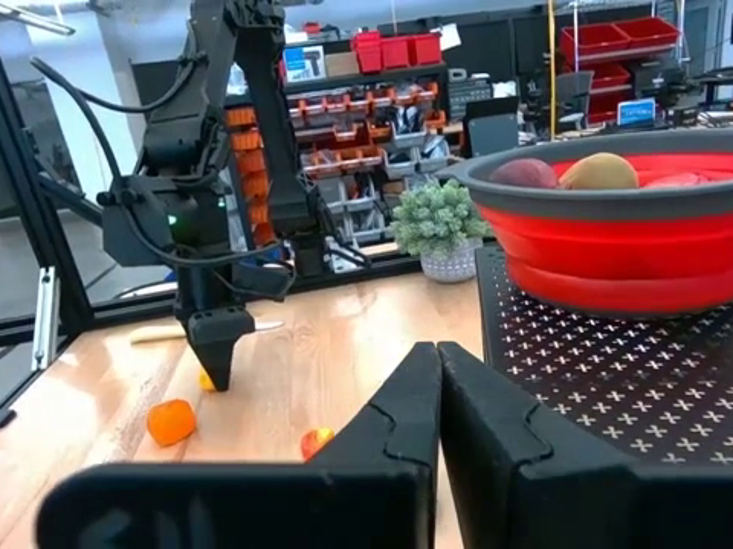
Would the surface at <242, 311> be more than 30 centimeters from the camera in this shot? -> Yes.
Could you figure out which of the surface at <58, 185> and the surface at <721, 247> is farther away? -> Between the surface at <58, 185> and the surface at <721, 247>, the more distant from the lens is the surface at <58, 185>.
Distance of the surface at <321, 382> from the lens? -> The distance from the camera to the surface at <321, 382> is 51.9 centimeters.
